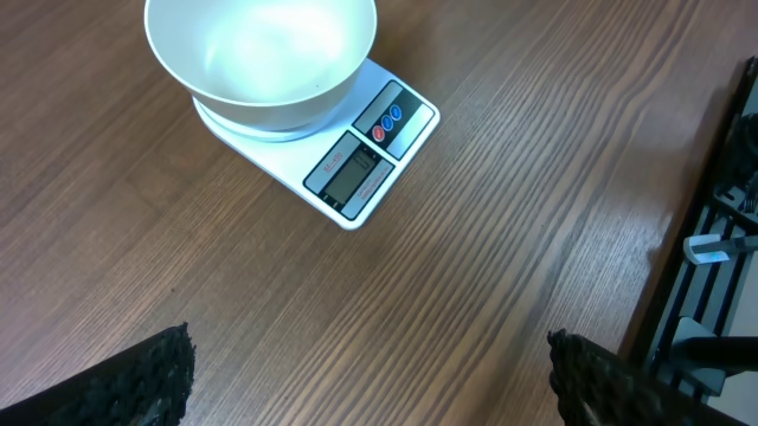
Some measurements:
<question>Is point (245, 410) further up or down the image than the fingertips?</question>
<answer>down</answer>
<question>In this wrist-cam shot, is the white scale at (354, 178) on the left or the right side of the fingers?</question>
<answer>left</answer>
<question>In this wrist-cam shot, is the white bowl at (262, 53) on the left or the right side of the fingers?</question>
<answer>left</answer>
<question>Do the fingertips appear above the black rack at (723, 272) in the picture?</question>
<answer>no</answer>
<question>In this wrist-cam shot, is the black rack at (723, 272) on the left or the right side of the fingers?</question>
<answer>right</answer>
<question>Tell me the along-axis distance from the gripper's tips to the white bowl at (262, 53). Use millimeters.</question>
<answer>301</answer>
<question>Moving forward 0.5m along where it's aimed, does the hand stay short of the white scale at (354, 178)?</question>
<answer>no</answer>
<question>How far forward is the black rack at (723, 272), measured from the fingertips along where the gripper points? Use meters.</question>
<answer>0.227</answer>
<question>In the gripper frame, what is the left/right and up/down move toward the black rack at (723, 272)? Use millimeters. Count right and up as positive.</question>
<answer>323, -135</answer>
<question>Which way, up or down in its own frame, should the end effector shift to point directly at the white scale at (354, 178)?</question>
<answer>down</answer>
